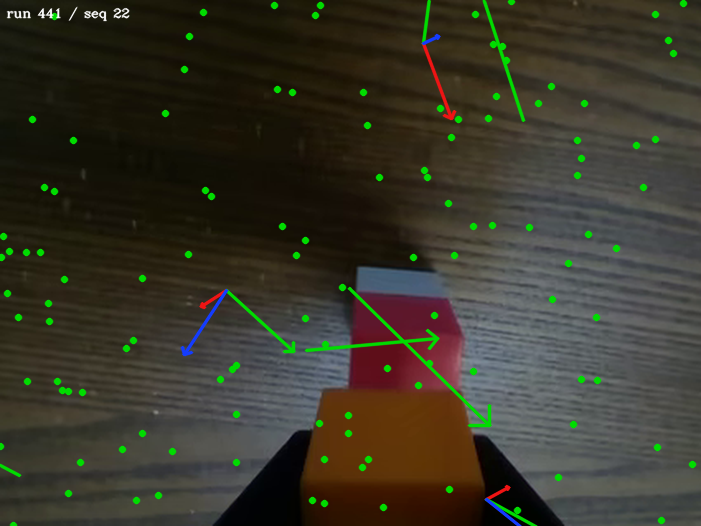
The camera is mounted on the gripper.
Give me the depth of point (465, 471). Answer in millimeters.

It's about 77 mm away.

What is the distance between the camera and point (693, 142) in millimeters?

About 157 mm.

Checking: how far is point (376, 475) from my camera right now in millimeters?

I'd say 77 mm.

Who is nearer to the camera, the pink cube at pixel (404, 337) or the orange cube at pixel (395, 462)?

The orange cube is closer.

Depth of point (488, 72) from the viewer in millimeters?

It's 154 mm away.

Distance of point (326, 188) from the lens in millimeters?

Depth: 164 mm.

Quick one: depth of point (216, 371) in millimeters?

It's 181 mm away.

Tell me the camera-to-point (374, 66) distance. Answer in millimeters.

The camera is 155 mm from point (374, 66).

